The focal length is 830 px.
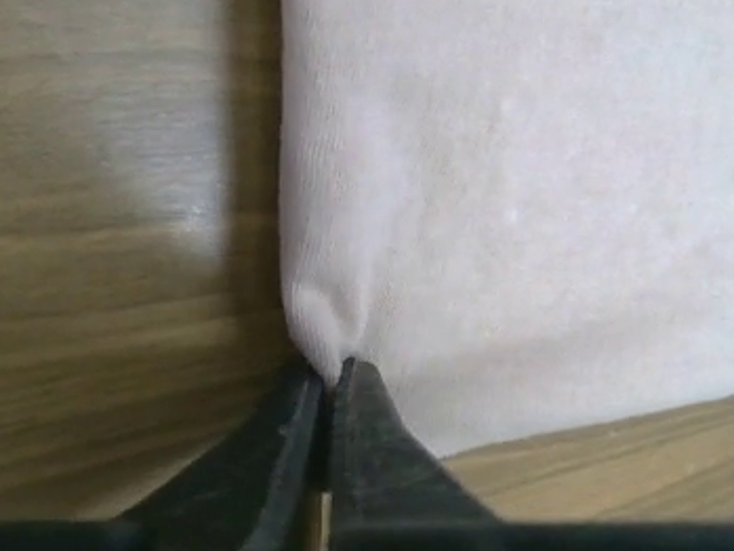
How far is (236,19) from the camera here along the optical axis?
0.12 metres

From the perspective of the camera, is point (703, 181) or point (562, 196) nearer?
point (562, 196)

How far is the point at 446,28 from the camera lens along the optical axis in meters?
0.14

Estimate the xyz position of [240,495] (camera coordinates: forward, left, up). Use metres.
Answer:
(0.085, 0.013, -0.023)

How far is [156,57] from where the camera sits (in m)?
0.12

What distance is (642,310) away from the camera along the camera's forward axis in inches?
7.50

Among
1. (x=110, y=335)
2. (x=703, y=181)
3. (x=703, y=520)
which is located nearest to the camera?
(x=110, y=335)

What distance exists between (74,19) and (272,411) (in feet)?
0.19

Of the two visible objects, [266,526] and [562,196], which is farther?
[562,196]

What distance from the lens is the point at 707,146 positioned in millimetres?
184

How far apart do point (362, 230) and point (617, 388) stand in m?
0.09

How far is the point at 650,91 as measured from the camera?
0.17 m

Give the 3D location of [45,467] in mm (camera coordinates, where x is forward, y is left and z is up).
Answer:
(129, 51, -30)

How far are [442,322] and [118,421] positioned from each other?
62 millimetres

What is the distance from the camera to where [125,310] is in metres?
0.13

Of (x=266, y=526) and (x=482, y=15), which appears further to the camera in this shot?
(x=482, y=15)

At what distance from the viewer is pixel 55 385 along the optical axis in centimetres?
12.5

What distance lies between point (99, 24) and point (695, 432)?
0.647 ft

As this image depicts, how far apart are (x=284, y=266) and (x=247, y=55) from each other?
0.113ft

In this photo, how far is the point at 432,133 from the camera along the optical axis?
144mm

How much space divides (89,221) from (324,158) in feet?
0.12

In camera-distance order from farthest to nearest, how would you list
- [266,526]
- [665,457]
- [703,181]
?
[665,457] > [703,181] > [266,526]

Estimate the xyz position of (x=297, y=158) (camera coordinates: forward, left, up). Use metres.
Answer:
(0.131, 0.011, 0.019)
